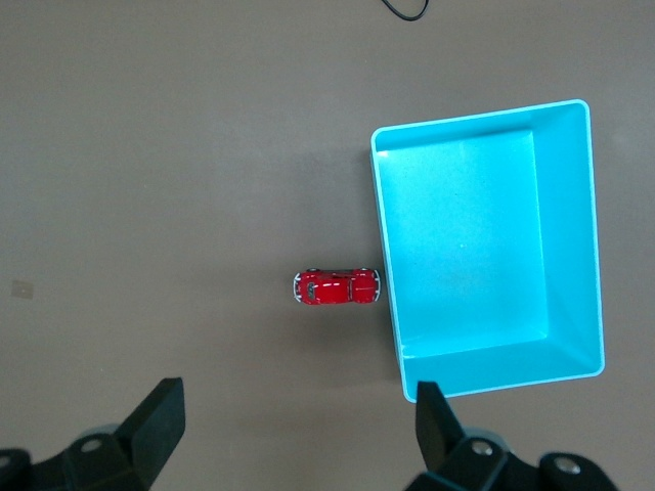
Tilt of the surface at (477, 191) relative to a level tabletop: 1 degree
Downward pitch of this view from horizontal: 84 degrees
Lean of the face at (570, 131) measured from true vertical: 5 degrees
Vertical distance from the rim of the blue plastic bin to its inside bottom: 94 millimeters
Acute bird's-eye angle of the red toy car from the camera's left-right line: 0 degrees
